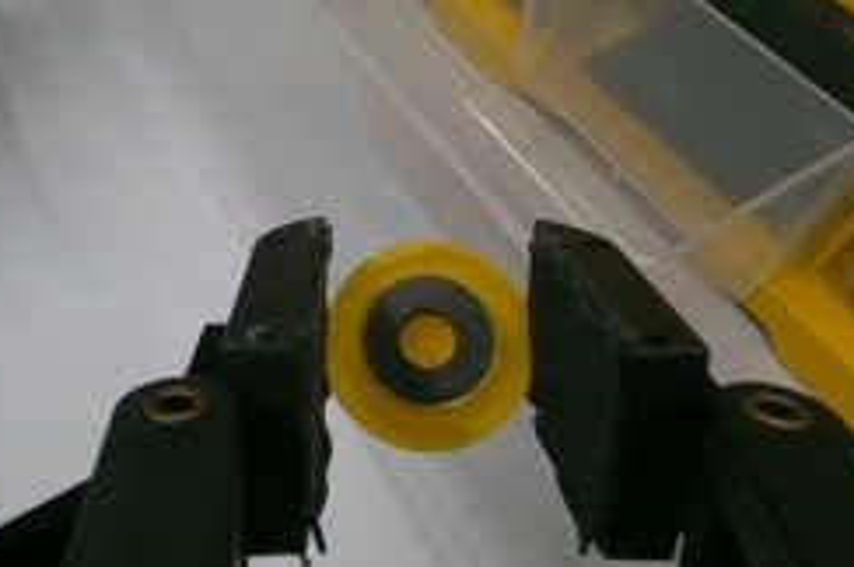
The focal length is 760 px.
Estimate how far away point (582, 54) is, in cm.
24.8
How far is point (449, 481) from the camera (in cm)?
22.6
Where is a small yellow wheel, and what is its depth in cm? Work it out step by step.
Location: (428, 320)
Opposite edges: (427, 243), (427, 449)
Size in the image = 449 - 243 = 206 px
Actual size ≈ 2.3 cm
Depth = focal length × actual size / size in the image = 760 × 2.3 / 206 = 8.5 cm
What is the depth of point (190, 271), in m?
0.27
